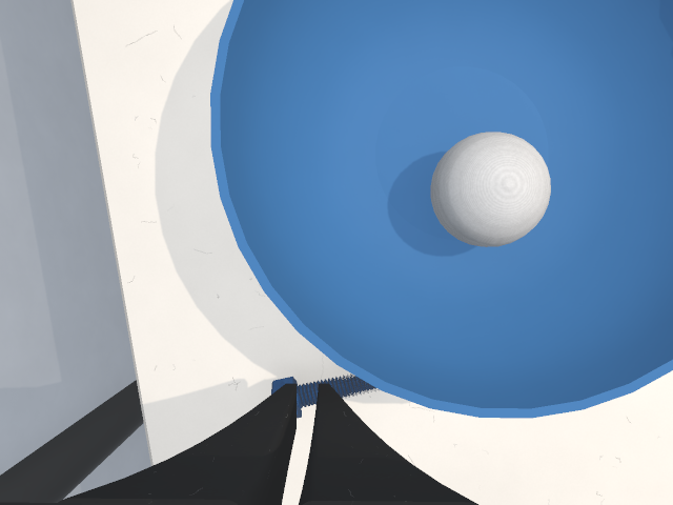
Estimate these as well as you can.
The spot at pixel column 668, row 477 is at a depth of 20.1 centimetres.
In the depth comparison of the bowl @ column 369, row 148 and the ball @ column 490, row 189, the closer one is the ball.
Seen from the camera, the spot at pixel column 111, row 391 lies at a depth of 78.1 centimetres.
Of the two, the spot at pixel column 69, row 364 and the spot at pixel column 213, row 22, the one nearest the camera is the spot at pixel column 213, row 22.
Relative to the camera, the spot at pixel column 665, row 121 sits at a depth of 17.2 centimetres.
